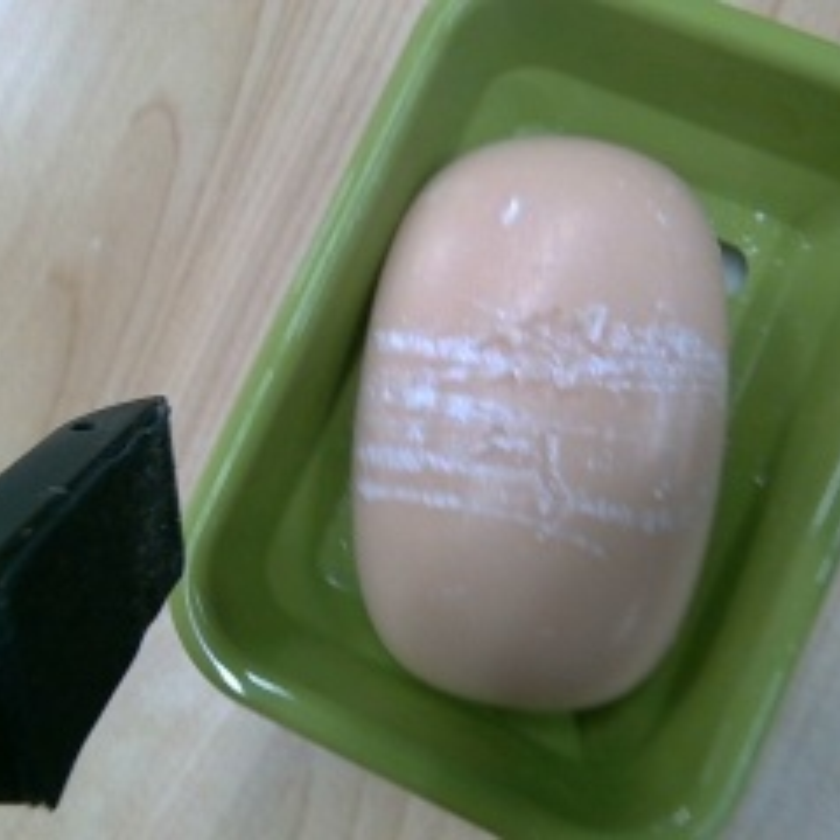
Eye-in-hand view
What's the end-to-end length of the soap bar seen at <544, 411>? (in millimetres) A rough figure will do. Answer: 89
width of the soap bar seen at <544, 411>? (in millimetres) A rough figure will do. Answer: 55
